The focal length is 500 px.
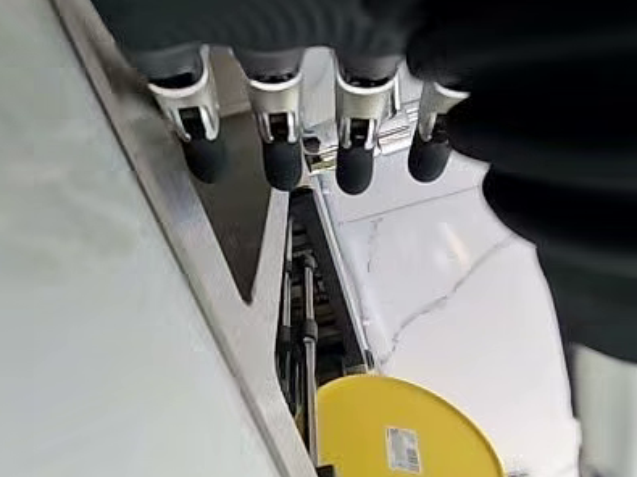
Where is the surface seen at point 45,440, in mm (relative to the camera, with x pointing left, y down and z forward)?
(43, 33, 82)

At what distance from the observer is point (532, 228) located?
62 millimetres

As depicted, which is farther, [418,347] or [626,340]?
[418,347]

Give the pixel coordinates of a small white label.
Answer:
[405,450]

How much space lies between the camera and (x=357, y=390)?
1.582 feet

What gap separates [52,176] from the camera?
92mm

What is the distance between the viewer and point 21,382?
80 mm

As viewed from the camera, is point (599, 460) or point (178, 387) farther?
point (178, 387)

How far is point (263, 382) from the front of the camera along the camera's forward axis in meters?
0.159

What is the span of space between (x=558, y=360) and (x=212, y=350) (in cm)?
77.4

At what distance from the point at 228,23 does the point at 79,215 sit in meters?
0.045

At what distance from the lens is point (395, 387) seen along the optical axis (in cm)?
49.9

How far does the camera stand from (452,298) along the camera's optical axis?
28.37 inches

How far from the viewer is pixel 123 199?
0.351 feet

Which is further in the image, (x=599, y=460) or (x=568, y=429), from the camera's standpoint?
(x=568, y=429)

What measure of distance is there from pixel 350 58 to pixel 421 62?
5.7cm

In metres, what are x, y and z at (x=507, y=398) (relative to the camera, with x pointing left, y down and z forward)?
(-0.312, 0.266, 0.795)
